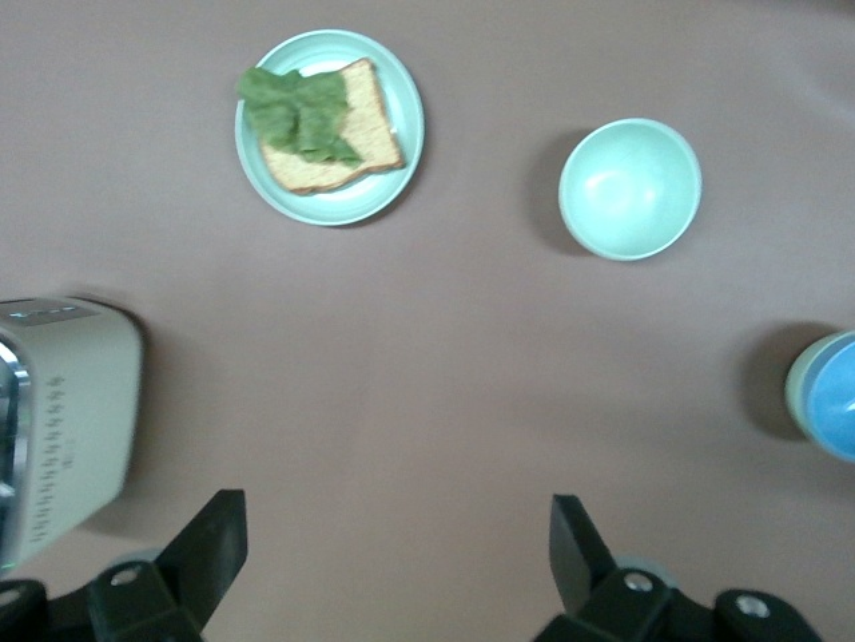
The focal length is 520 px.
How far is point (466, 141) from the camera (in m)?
0.560
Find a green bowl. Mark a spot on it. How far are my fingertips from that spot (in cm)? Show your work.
Where the fingertips would meet: at (399, 522), depth ≈ 16.4 cm
Green bowl: at (796, 389), depth ≈ 52.4 cm
Forward = object depth - fingertip depth = 52.4 - 16.4 = 36.0 cm
Right of the fingertips ≈ 38.3 cm
Down from the fingertips ≈ 0.2 cm
Straight-line distance = √(forward² + right² + down²) = √(36.0² + 38.3² + 0.2²) = 52.6 cm
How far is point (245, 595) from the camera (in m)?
0.651
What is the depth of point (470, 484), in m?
0.612
